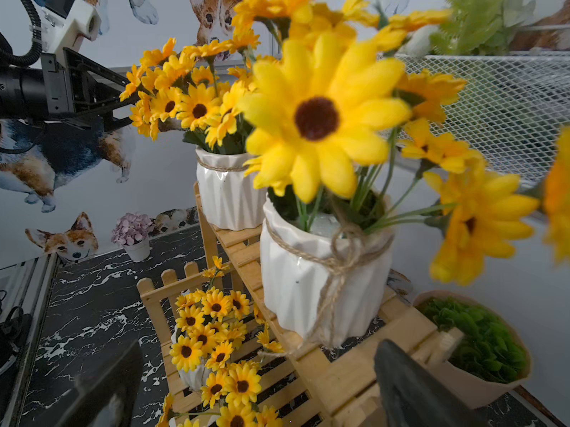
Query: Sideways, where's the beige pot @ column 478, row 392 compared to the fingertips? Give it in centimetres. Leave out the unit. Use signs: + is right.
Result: 27.1
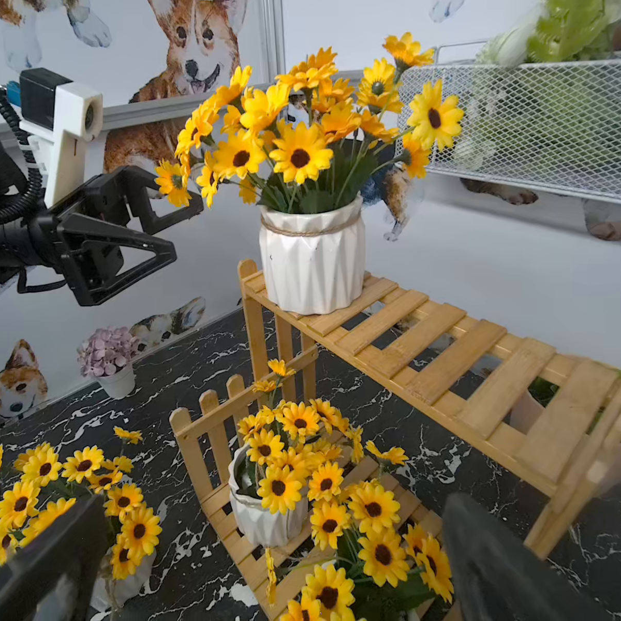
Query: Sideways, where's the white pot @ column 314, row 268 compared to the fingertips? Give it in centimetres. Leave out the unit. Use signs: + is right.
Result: 2.9
